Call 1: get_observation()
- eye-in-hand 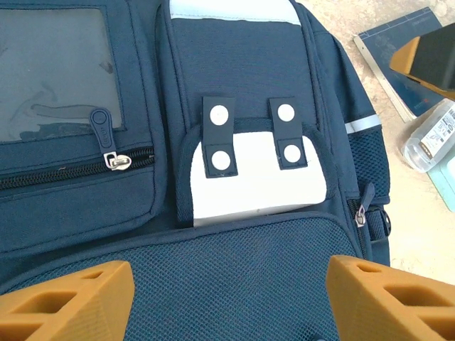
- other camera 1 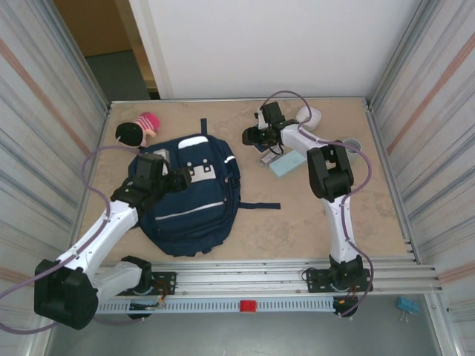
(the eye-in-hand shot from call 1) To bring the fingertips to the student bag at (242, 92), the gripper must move 0 inches to the right, 1 inch up and 6 inches forward.
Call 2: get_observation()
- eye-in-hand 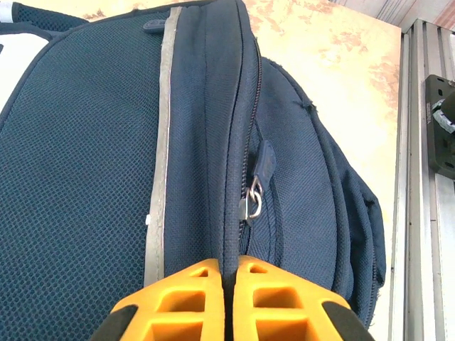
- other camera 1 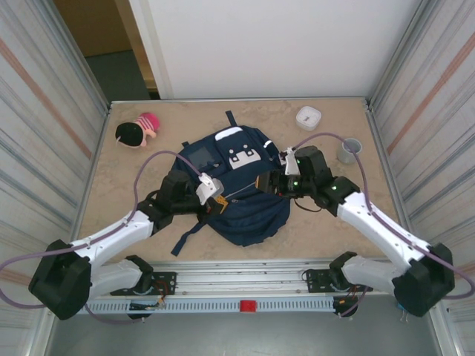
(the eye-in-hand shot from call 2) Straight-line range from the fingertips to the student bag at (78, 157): 4 inches.
